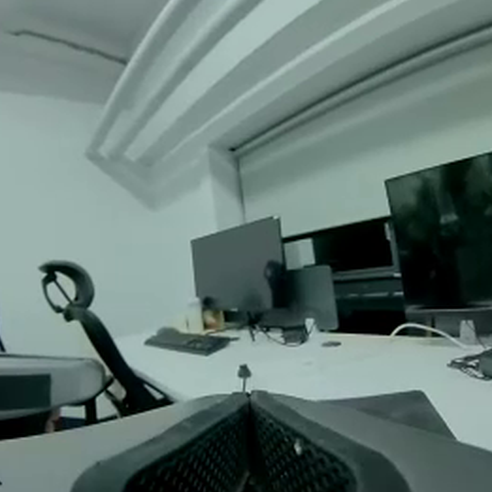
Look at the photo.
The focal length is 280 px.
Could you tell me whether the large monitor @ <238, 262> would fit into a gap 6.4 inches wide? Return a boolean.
false
